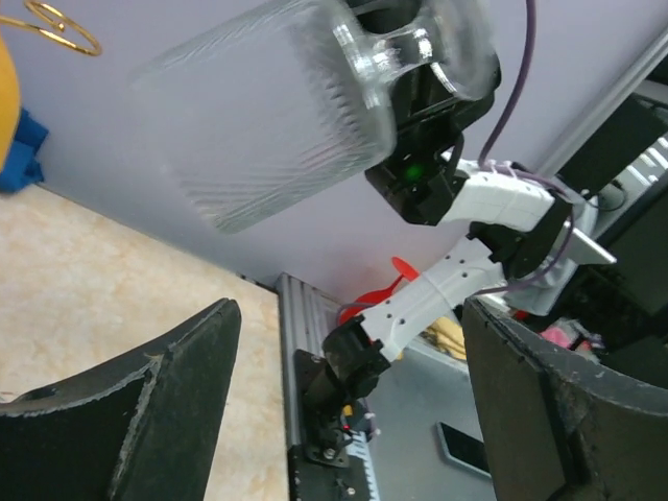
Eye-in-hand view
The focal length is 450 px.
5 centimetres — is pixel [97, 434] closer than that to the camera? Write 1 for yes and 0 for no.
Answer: 0
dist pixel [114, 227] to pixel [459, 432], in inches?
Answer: About 27 inches.
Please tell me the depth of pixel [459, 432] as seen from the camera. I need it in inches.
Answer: 32 inches or so.
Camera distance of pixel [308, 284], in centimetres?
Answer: Around 95 centimetres.
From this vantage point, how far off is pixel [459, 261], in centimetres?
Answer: The camera is 59 centimetres from pixel [459, 261].
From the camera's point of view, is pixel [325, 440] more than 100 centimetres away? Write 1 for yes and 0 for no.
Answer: 0
